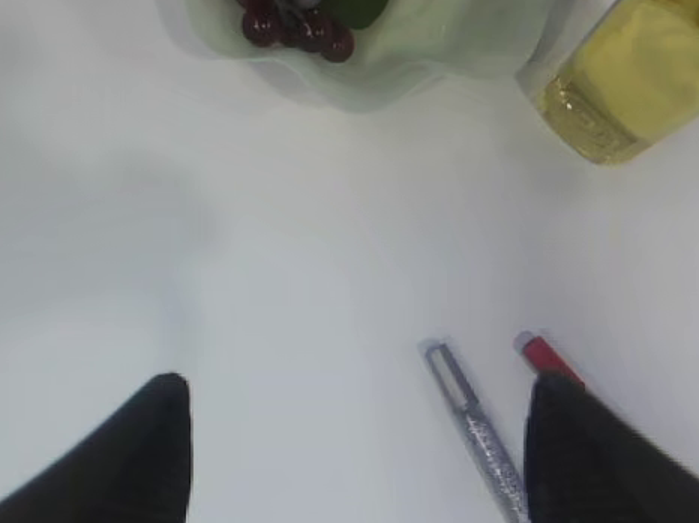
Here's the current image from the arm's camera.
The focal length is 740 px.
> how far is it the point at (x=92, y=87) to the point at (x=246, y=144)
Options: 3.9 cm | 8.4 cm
8.4 cm
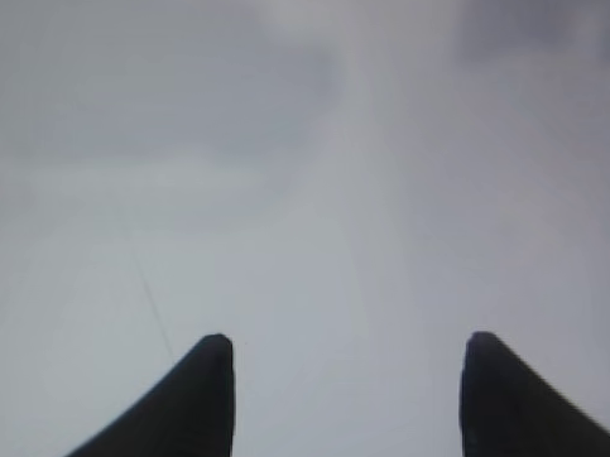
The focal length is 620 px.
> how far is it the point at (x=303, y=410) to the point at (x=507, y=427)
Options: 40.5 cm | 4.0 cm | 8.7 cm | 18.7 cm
18.7 cm
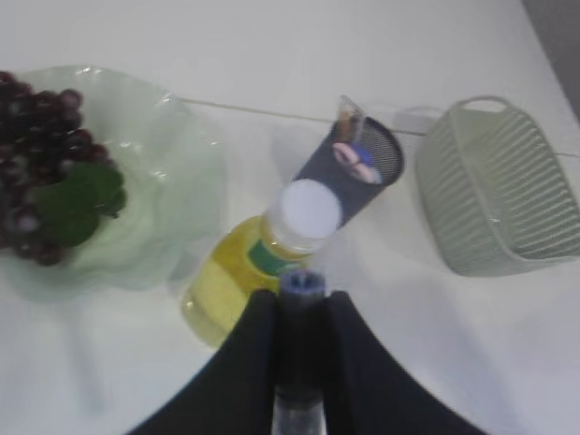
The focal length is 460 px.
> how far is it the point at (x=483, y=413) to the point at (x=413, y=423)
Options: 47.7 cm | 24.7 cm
47.7 cm
